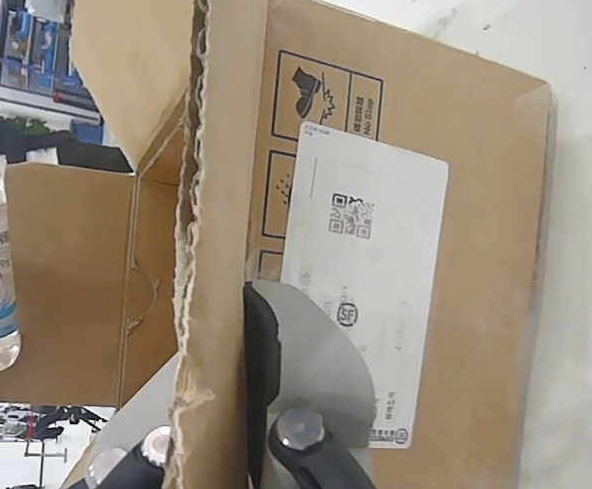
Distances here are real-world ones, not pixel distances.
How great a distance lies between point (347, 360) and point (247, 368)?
0.022 metres

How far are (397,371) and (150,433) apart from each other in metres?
0.138

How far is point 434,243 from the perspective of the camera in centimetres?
21.2

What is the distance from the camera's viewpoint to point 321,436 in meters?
0.083

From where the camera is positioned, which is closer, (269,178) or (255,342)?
(255,342)

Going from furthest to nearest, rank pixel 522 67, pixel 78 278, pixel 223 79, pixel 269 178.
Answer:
1. pixel 78 278
2. pixel 522 67
3. pixel 269 178
4. pixel 223 79

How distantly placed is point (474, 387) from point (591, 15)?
0.627 ft

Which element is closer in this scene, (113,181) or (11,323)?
(11,323)

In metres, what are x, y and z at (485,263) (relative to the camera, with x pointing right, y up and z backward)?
(0.084, -0.009, -0.225)

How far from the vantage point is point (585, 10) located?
0.854ft

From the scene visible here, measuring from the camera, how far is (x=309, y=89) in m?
0.190

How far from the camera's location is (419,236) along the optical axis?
0.687 feet

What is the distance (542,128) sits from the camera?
0.248 meters

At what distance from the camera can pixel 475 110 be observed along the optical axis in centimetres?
22.7

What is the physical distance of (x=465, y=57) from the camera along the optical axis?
22.7 centimetres

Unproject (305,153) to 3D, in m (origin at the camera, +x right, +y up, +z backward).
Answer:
(0.002, 0.034, -0.187)

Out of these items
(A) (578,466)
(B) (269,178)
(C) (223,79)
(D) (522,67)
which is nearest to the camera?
(C) (223,79)

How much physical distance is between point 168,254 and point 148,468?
40.2 cm

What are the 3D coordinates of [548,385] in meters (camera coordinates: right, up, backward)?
(0.122, -0.068, -0.235)

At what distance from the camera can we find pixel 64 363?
41.3 centimetres

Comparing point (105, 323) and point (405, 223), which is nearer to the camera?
point (405, 223)

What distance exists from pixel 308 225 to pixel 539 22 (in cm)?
19.5

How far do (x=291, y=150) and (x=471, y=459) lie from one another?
16.1 cm
